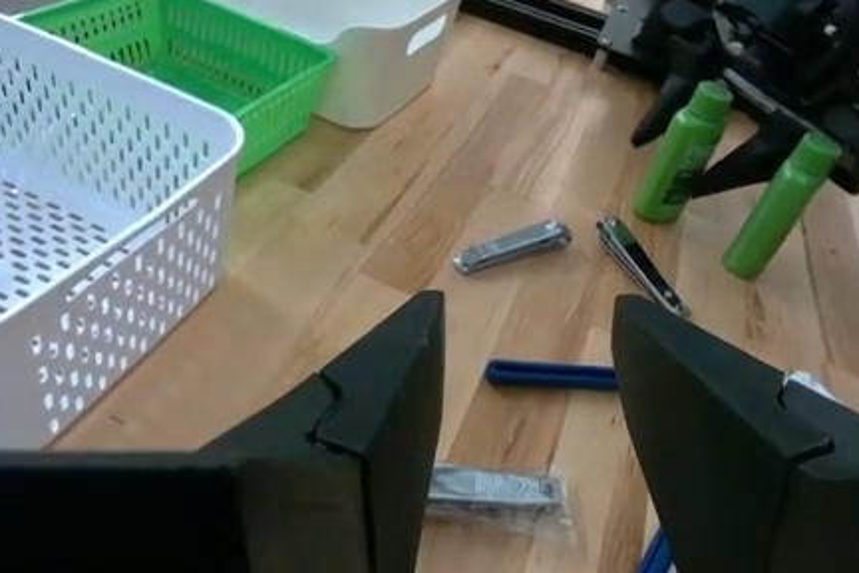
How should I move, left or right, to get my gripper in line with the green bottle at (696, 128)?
right
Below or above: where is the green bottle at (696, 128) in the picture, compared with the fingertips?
above
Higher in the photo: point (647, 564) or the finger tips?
the finger tips
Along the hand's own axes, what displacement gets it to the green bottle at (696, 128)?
right 0.127 m; down 0.027 m; forward 0.298 m
